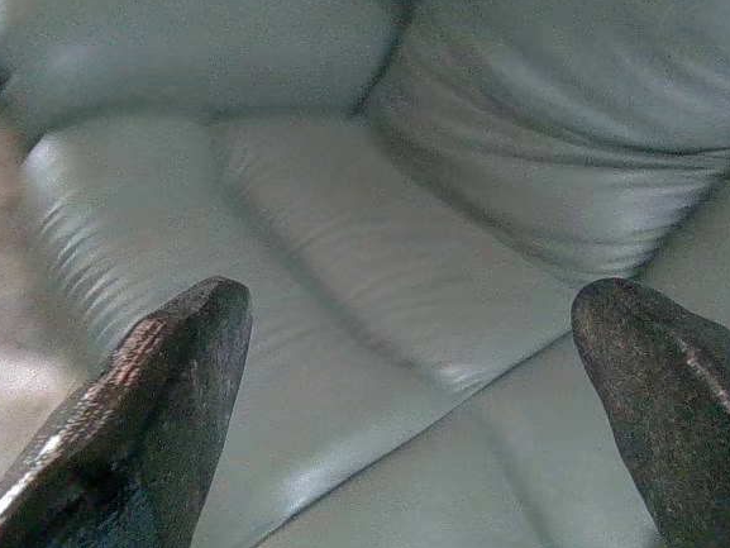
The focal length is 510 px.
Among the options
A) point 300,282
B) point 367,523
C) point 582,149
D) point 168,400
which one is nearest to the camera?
point 168,400

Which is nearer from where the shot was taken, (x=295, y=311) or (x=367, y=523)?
(x=367, y=523)

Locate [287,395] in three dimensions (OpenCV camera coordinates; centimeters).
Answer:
(-6.3, 9.9, 42.4)

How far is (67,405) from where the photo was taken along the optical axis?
2.54 inches

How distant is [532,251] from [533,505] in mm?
357

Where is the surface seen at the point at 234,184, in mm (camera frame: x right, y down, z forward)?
(-165, -114, 652)

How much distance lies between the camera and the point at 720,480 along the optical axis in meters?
0.062

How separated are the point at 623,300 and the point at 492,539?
1.186ft

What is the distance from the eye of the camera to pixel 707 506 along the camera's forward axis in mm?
65

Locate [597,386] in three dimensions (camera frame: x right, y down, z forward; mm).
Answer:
(43, 21, 94)

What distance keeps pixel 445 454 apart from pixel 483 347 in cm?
13.5

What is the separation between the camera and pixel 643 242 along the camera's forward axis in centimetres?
64.2

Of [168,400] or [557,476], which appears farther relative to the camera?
[557,476]

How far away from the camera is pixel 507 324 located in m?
0.557

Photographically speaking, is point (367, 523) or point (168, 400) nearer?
point (168, 400)

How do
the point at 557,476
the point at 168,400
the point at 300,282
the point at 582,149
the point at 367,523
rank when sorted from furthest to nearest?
the point at 582,149 > the point at 300,282 > the point at 557,476 > the point at 367,523 > the point at 168,400

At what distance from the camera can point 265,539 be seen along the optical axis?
357mm

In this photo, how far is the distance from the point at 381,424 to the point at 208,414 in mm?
365

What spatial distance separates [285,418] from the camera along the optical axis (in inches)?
16.12

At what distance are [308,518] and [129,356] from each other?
0.340 meters

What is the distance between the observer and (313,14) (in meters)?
0.820

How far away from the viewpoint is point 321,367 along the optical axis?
0.453 meters

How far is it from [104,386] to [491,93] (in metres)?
0.719
